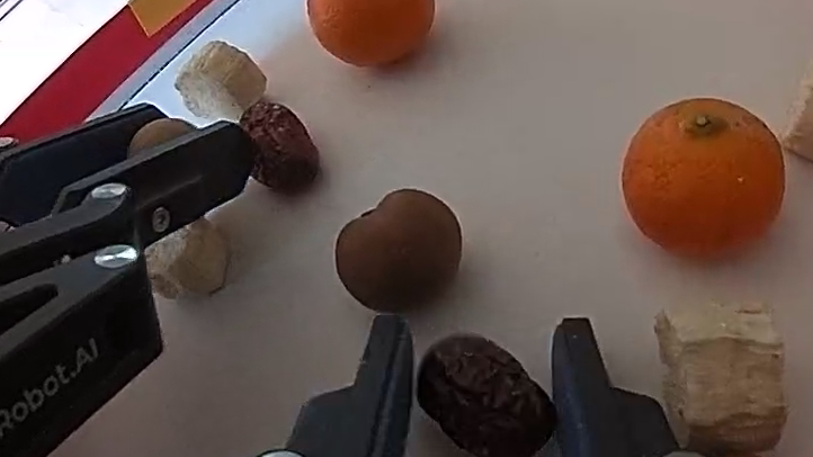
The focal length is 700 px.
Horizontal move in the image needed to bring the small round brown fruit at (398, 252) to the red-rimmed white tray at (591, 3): right.
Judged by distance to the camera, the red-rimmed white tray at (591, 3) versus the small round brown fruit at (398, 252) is farther.
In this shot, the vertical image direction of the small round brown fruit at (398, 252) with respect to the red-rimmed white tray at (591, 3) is down.
